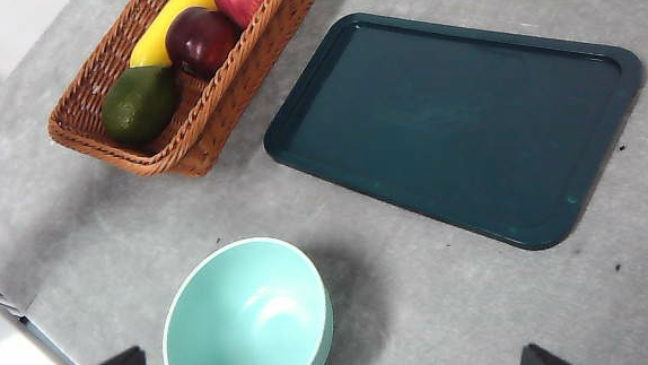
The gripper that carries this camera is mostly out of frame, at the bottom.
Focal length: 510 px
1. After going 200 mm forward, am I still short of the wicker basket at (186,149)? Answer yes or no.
Yes.
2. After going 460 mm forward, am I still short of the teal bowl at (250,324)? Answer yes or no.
No.
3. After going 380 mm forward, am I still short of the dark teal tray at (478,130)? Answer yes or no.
No.
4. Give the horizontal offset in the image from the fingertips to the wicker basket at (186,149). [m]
0.119 m to the left, more or less.
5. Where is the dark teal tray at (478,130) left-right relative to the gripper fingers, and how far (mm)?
That's 108 mm to the right.
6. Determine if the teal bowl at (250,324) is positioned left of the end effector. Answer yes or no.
Yes.
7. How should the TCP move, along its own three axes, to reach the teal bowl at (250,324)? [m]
Move 0.063 m to the left, 0.127 m down and 0.230 m forward.
